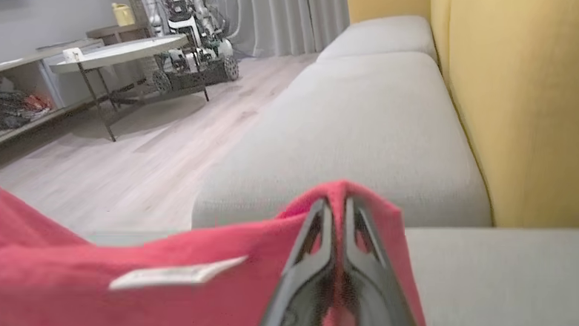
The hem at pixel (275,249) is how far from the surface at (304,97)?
About 3.2 feet
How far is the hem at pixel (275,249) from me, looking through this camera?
About 0.5 feet
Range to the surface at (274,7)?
About 12.3 feet
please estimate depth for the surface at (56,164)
About 6.8 feet
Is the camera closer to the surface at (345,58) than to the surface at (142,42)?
Yes
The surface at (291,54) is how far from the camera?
About 12.8 feet
